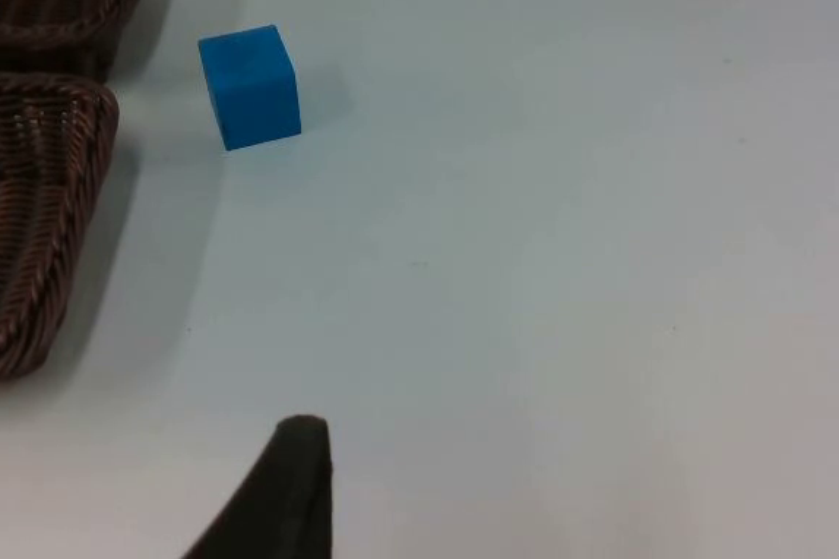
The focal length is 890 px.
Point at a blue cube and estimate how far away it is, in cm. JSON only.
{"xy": [250, 87], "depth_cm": 51.4}
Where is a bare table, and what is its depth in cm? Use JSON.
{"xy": [560, 221], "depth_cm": 50.3}
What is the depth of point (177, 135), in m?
0.557
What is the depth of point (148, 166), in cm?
54.0
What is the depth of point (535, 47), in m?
0.603
